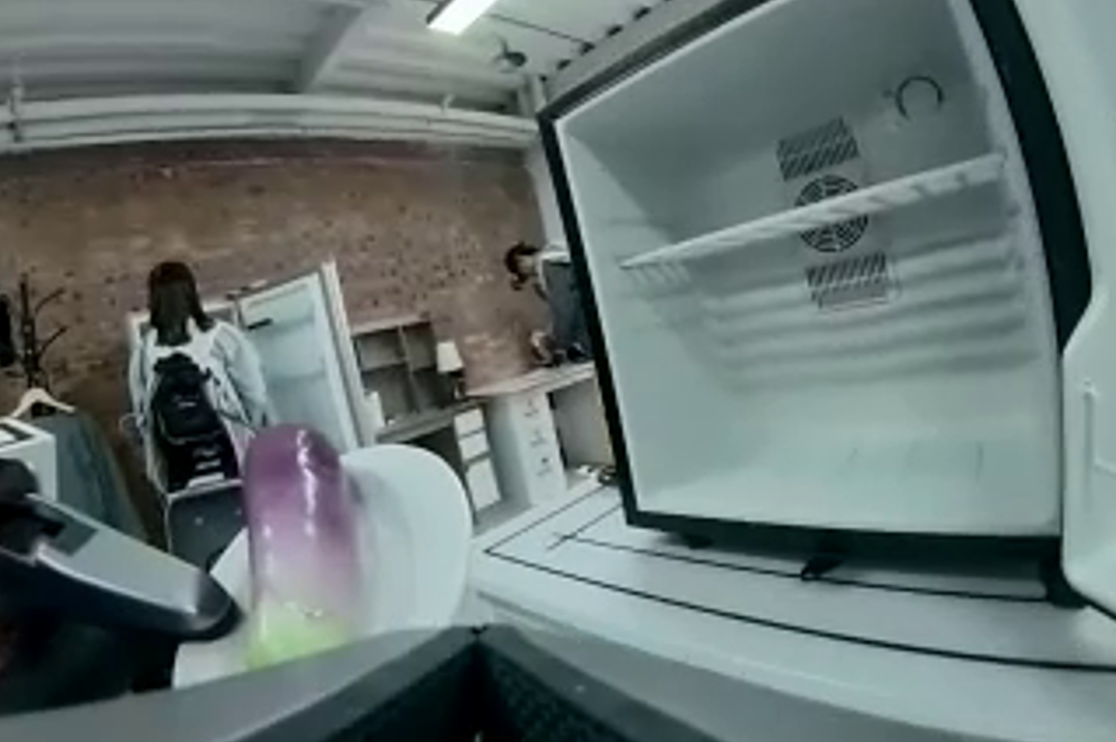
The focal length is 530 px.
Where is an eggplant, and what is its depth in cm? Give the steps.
Location: (302, 519)
Endpoints: (250, 546), (359, 543)
Size in the image = √((359 - 250)² + (546 - 543)²) = 109 px
Physical size ≈ 3.7 cm
Depth = focal length × physical size / size in the image = 530 × 3.7 / 109 = 18.0 cm
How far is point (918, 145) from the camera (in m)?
0.424
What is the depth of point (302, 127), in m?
2.819
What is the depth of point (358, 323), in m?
3.164
